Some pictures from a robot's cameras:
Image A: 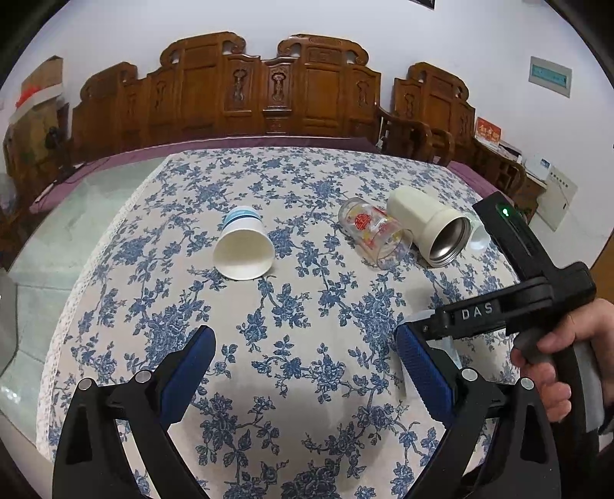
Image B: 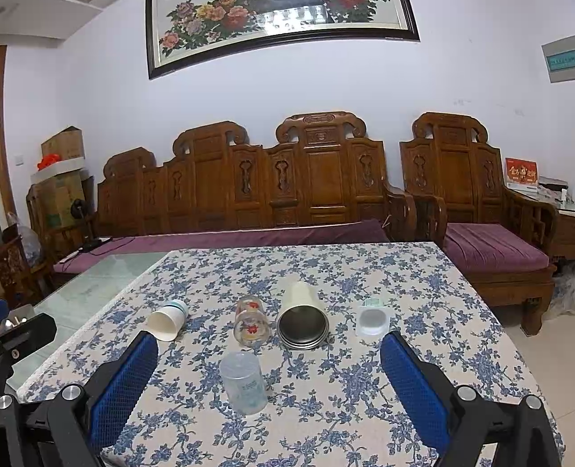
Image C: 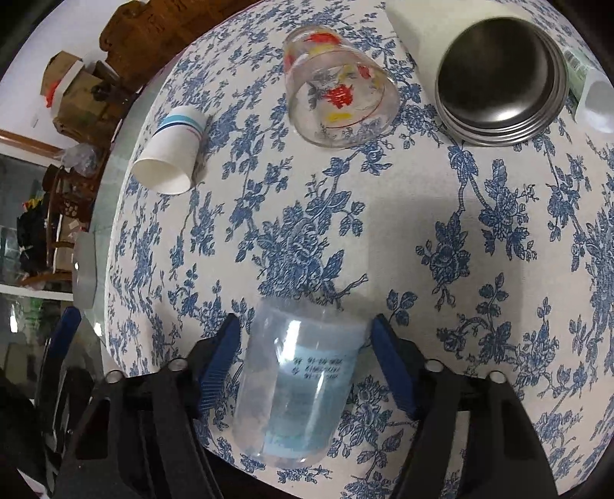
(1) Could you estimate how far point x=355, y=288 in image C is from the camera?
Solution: Approximately 0.133 m.
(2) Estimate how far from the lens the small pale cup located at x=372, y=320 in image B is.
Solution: Approximately 0.473 m.
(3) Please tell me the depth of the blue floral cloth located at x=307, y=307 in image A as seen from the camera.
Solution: Approximately 0.259 m.
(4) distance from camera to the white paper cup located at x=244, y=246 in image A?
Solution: Approximately 0.257 m.
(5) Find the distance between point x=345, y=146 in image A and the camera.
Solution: Approximately 1.107 m.
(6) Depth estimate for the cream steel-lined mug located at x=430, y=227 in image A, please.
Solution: Approximately 0.291 m.
